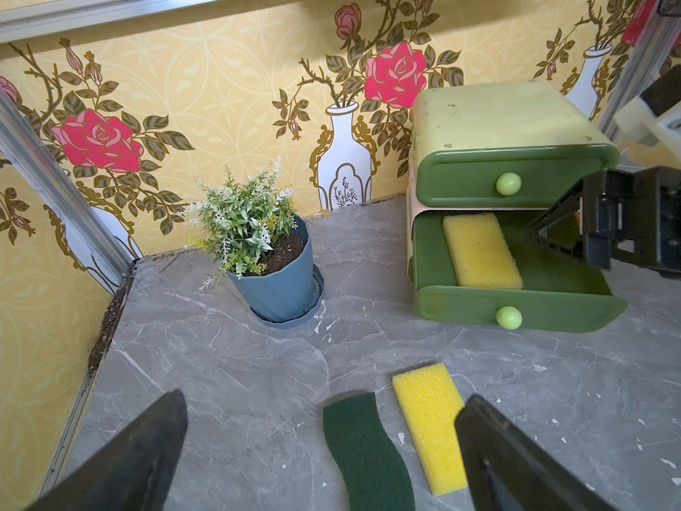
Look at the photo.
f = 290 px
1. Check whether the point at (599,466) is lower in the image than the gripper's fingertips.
Yes
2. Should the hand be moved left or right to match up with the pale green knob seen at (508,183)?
Right
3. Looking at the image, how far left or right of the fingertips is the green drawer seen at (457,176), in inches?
6.3 inches to the right
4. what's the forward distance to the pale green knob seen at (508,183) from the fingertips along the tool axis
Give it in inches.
9.4 inches
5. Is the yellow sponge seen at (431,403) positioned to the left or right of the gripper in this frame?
Right
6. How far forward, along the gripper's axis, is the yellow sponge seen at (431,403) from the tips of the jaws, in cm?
16.1 centimetres
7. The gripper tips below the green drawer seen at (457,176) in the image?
Yes
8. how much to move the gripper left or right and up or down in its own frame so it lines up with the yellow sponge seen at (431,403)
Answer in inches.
5.4 inches to the right / 8.6 inches down
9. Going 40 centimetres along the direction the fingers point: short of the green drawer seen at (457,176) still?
No
